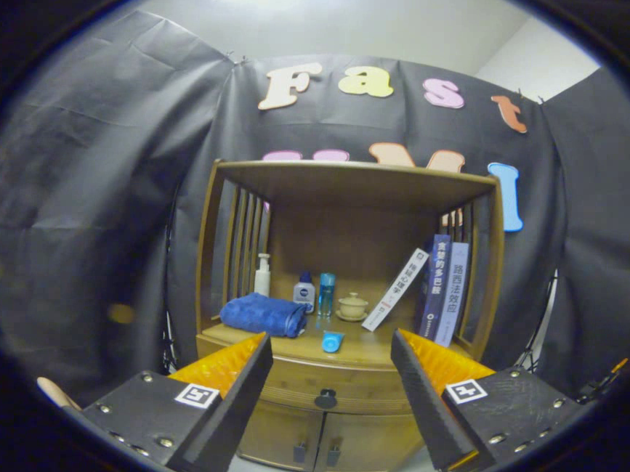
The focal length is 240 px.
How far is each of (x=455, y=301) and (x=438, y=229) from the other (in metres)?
0.327

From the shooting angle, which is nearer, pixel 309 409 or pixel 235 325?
pixel 309 409

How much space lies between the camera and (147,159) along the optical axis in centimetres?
60.8

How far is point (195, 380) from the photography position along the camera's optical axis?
0.248ft

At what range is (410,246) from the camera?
672 millimetres

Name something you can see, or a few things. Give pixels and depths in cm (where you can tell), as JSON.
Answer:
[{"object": "white pump bottle", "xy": [262, 274], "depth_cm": 63.6}, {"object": "leaning white book", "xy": [394, 289], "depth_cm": 50.2}, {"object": "lidded ceramic cup", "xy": [352, 306], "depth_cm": 57.7}, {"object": "dark round knob", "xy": [325, 399], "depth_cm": 30.3}, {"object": "wooden cabinet", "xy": [364, 425]}, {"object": "folded blue towel", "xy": [263, 314], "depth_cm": 44.4}]

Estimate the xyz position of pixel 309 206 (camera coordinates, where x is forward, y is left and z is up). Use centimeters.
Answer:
(73.9, 1.7, 10.6)

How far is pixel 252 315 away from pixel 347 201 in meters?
0.411

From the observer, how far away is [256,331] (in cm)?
43.4

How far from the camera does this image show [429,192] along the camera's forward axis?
463 millimetres

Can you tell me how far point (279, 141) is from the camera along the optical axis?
2.799ft

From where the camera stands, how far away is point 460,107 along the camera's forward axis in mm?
767

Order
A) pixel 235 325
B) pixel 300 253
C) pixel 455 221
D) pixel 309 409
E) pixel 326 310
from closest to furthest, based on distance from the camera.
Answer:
1. pixel 309 409
2. pixel 235 325
3. pixel 455 221
4. pixel 326 310
5. pixel 300 253

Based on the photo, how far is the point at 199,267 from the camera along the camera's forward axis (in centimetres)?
40.4

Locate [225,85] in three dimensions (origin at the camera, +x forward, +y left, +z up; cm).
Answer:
(92.0, 47.9, 89.0)

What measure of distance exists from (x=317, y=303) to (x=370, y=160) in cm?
56.9

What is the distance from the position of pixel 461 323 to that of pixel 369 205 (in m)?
0.428
